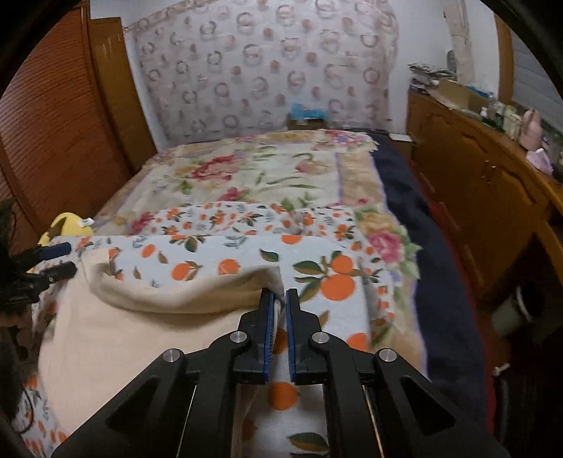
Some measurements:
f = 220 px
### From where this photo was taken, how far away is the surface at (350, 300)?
0.147 m

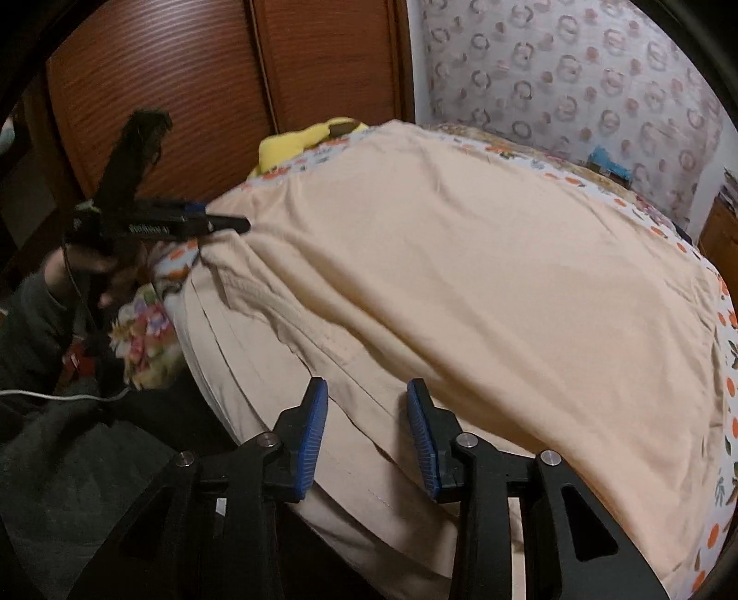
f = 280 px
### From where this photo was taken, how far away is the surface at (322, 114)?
0.835 m

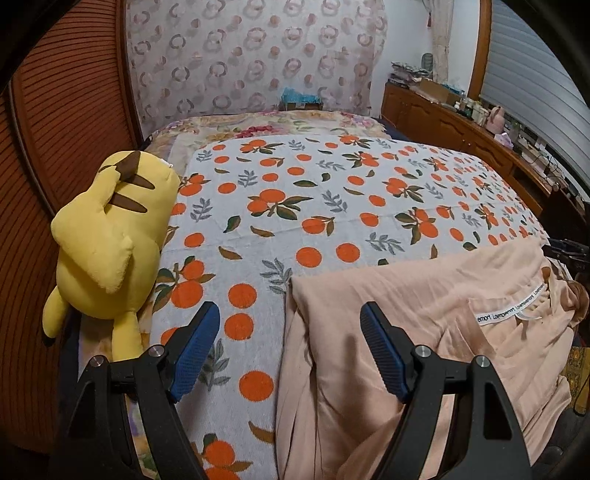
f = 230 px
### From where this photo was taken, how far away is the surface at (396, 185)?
0.257 m

